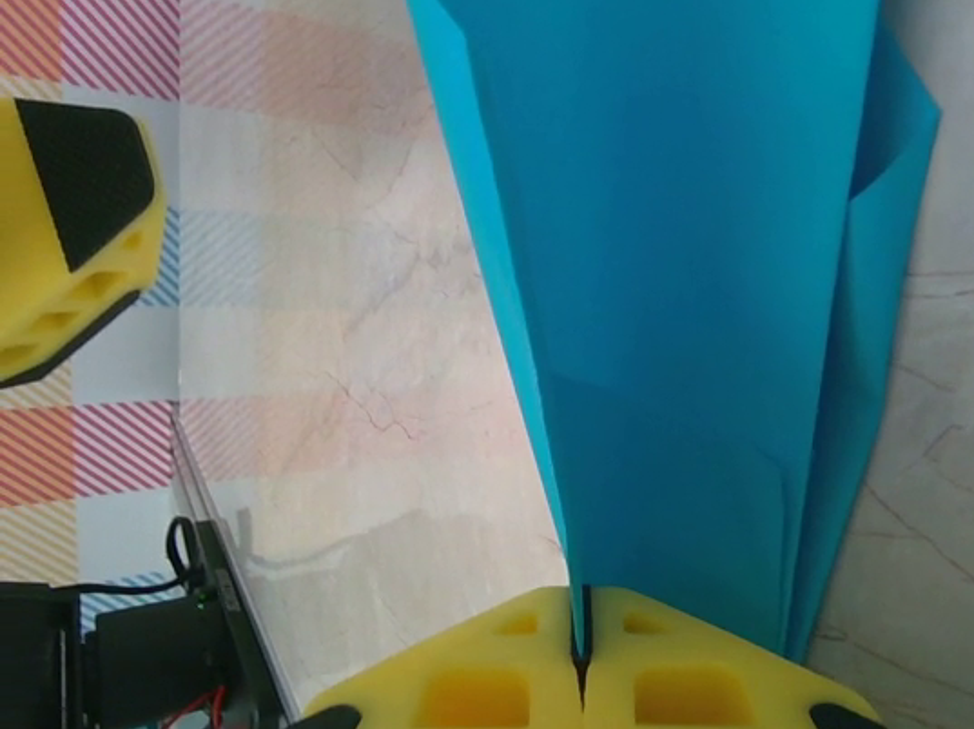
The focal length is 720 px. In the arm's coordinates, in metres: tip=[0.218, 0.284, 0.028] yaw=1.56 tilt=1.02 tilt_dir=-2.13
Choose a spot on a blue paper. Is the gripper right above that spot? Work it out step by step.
Blue paper: at (650, 82)
Spot straight below the gripper: (694, 596)
Gap right in the image ≈ 0.019 m, after correcting for the viewing angle (in raw pixels, the point is left of the landing spot)
Gap up in the image ≈ 0.064 m
Image right, in the arm's axes = (cos(yaw), sin(yaw)) = (cos(1.56), sin(1.56)) = (0.011, 1.000)
Image up, in the arm's axes = (-sin(yaw), cos(yaw)) = (-1.000, 0.011)
Move = gap right * image right + gap up * image up = 0.019 * (0.011, 1.000) + 0.064 * (-1.000, 0.011) = (-0.064, 0.020) m
Target = tip + move = (0.218, 0.284) + (-0.064, 0.020) = (0.154, 0.304) m
Length of the move = sqrt((-0.064)^2 + 0.020^2) = 0.067 m
Lined up (within 0.02 m)? 0.067 >= 0.02, so no
